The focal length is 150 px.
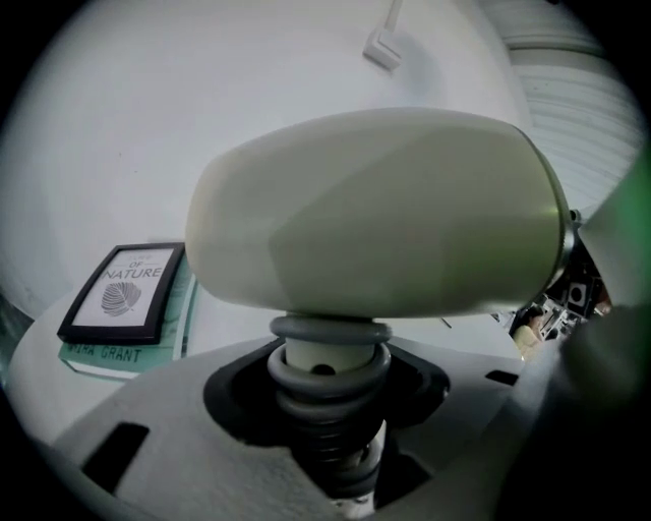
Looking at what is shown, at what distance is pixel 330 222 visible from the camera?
0.162ft

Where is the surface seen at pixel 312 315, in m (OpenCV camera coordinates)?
(-0.006, 0.025, 0.065)

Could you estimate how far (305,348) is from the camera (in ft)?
0.209

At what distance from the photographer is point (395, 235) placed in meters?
0.046

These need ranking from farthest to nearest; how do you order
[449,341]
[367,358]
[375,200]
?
[449,341]
[367,358]
[375,200]

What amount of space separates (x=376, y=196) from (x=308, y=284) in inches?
1.51

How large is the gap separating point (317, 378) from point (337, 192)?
0.257 feet

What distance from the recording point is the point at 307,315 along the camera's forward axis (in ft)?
0.215

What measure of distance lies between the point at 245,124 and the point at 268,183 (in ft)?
1.212

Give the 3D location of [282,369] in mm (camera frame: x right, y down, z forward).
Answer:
(-22, 55, 65)

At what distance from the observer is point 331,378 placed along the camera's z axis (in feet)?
0.198

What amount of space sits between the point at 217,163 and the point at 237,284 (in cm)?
6.0

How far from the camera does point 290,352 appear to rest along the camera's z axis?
0.067 meters

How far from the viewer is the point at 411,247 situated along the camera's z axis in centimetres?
4.5

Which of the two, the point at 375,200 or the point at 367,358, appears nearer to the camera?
the point at 375,200

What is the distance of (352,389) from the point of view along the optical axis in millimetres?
58

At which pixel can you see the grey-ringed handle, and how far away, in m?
(328,378), 0.061 m
